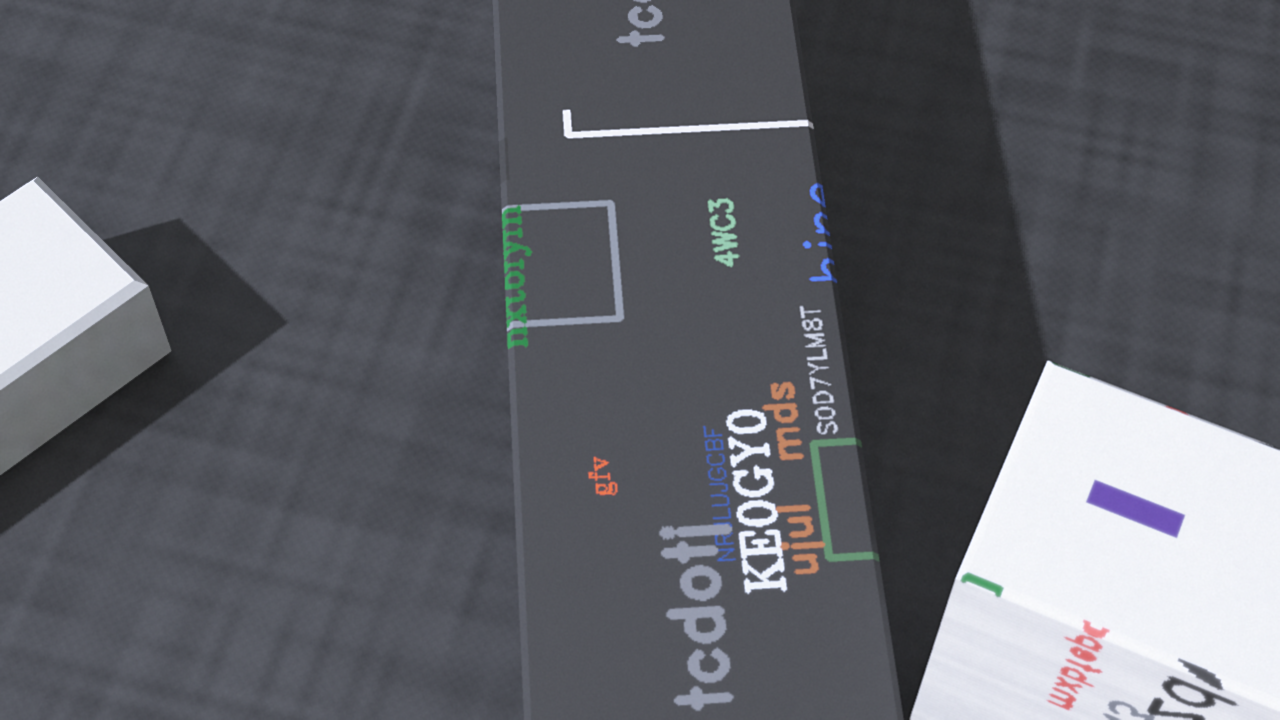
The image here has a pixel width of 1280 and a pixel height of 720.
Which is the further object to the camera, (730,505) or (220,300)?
(220,300)

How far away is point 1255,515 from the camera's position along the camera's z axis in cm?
19.4

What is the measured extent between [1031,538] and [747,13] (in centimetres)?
10.7

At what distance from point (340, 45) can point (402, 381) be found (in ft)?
0.212

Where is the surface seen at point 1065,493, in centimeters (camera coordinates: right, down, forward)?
(4.2, 1.3, 19.5)

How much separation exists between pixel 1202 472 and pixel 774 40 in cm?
10.0

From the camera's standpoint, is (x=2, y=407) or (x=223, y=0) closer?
(x=2, y=407)

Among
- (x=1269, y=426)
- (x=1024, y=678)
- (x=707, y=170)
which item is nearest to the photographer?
(x=1024, y=678)

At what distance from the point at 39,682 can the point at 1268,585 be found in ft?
0.513

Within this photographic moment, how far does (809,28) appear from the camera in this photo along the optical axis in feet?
1.053

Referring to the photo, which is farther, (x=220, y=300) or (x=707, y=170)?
(x=220, y=300)

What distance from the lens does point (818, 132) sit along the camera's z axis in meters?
0.310

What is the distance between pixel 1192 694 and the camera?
0.189m

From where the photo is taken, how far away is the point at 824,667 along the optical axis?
22.2 cm

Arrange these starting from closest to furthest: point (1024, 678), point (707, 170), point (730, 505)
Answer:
point (1024, 678)
point (730, 505)
point (707, 170)

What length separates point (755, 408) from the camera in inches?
9.46

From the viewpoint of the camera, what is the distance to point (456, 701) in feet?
0.848

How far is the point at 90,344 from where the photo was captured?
270 mm

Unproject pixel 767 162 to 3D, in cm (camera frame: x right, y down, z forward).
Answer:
(1.7, -2.6, 26.0)

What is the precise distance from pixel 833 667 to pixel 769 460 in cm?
2.7

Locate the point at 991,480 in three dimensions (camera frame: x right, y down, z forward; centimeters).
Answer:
(4.9, 1.7, 27.7)

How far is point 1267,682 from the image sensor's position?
0.185 meters

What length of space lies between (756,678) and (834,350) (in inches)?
1.77
